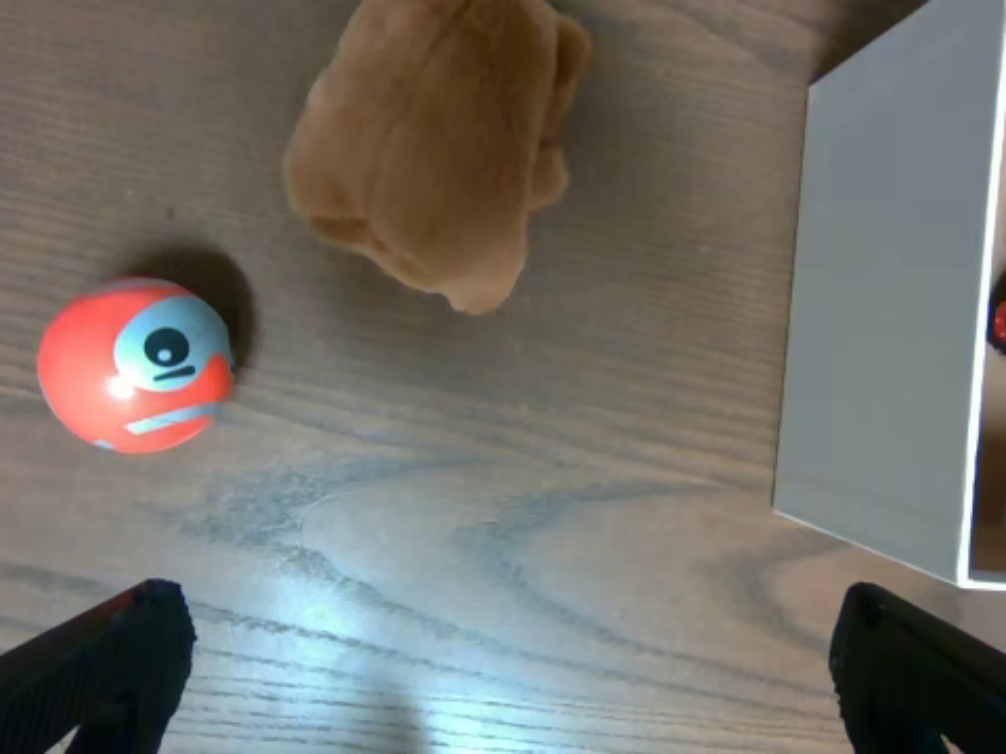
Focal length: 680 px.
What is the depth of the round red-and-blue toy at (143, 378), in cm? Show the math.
Actual size ≈ 5.6 cm
Opposite edges: (99, 289), (176, 444)
Size in pixels = sqrt((176 - 99)^2 + (444 - 289)^2) = 173 px
Distance from the camera = focal length * actual size / size in pixels = 680 * 5.6 / 173 = 22.0 cm
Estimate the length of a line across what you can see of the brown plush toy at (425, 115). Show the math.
Actual size ≈ 9.2 cm
Opposite edges: (331, 65), (564, 189)
Size in pixels = sqrt((564 - 331)^2 + (189 - 65)^2) = 264 px
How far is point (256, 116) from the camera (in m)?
0.264
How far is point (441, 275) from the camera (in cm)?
22.2
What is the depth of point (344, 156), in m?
0.203
